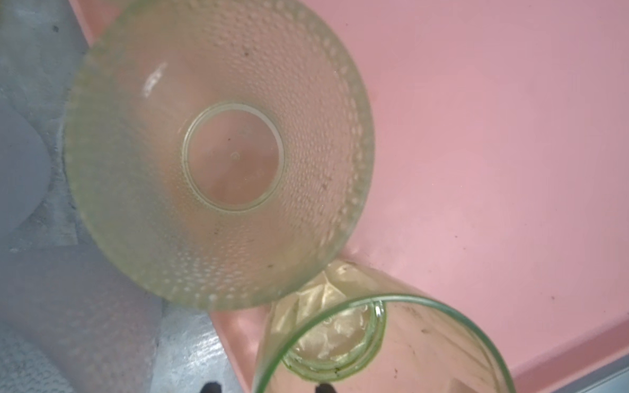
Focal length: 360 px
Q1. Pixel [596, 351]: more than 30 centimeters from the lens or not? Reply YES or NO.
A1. NO.

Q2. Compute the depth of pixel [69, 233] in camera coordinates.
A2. ~15.1 centimeters.

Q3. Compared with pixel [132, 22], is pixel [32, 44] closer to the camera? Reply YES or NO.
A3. NO.

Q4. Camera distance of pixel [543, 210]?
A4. ~19.0 centimeters.

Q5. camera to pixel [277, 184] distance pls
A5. ~15.6 centimeters.

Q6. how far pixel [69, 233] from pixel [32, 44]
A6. ~7.9 centimeters.

